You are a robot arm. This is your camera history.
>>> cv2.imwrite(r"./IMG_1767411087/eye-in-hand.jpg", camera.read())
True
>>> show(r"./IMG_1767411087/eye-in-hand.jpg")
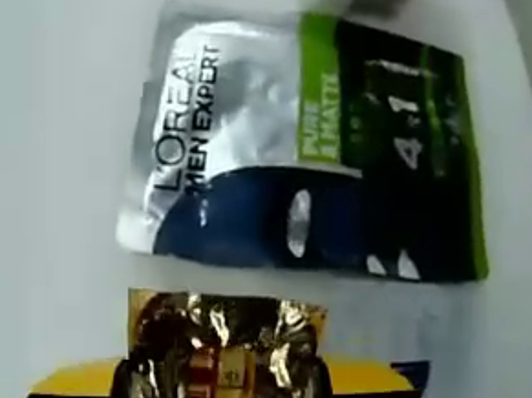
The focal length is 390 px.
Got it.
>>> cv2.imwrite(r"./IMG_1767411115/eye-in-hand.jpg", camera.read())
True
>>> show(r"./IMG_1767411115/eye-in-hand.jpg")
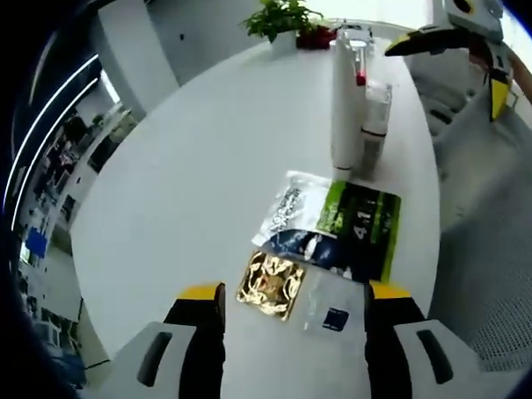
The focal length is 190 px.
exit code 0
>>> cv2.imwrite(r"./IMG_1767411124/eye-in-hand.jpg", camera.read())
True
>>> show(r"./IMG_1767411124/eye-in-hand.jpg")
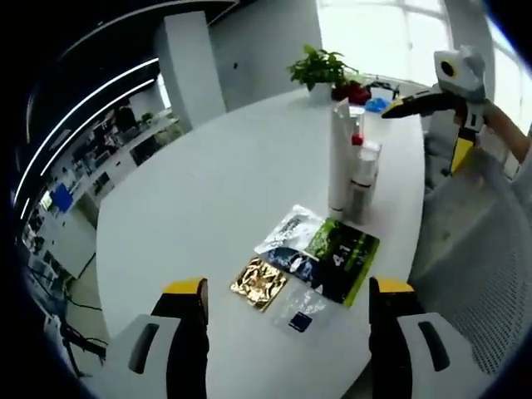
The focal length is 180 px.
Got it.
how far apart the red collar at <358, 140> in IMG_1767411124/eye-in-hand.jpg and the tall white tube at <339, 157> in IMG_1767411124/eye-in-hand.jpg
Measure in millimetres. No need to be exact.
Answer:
59 mm
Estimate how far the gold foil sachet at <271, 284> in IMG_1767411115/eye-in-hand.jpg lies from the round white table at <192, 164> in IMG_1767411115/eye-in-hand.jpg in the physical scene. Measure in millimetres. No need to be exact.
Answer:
280 mm
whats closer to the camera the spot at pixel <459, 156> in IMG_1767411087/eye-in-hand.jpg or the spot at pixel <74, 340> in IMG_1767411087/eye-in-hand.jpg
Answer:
The spot at pixel <74, 340> in IMG_1767411087/eye-in-hand.jpg
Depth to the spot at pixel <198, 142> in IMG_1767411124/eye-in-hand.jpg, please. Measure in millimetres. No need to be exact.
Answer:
723 mm
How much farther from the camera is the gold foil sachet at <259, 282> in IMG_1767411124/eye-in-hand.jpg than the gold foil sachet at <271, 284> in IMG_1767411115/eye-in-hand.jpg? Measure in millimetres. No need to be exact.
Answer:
39 mm
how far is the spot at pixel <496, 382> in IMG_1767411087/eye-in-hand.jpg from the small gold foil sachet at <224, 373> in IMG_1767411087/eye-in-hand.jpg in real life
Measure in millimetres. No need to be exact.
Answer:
138 mm
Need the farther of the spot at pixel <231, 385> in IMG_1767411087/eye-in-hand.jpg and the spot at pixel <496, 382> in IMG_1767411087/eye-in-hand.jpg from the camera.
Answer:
The spot at pixel <496, 382> in IMG_1767411087/eye-in-hand.jpg
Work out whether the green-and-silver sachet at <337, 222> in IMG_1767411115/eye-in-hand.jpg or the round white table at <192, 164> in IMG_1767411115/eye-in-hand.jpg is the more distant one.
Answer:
The round white table
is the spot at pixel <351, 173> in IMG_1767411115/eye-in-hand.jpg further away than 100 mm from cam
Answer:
Yes
